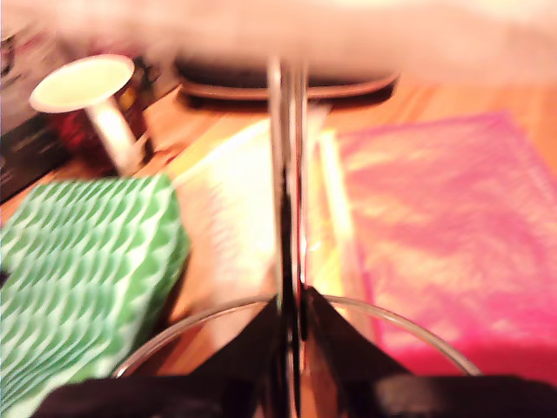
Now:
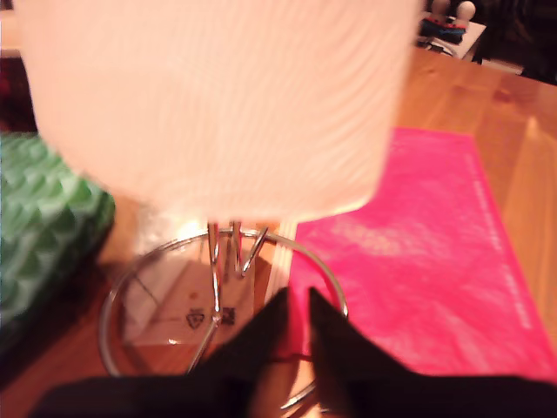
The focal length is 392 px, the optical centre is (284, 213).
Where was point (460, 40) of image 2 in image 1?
out of view
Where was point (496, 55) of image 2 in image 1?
out of view
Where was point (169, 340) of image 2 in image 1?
hidden
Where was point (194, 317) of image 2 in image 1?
hidden
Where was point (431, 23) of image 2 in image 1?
out of view
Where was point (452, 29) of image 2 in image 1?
out of view
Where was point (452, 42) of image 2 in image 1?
out of view
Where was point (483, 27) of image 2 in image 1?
out of view
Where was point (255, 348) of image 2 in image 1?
on the gripper
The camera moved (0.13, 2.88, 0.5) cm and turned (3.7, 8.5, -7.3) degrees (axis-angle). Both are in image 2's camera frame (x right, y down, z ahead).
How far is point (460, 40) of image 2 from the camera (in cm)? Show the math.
Match in image 1: out of view, so can't triangulate
Estimated depth ≈ 158.4 cm
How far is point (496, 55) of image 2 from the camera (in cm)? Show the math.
Match in image 1: out of view, so can't triangulate
Estimated depth ≈ 238.7 cm
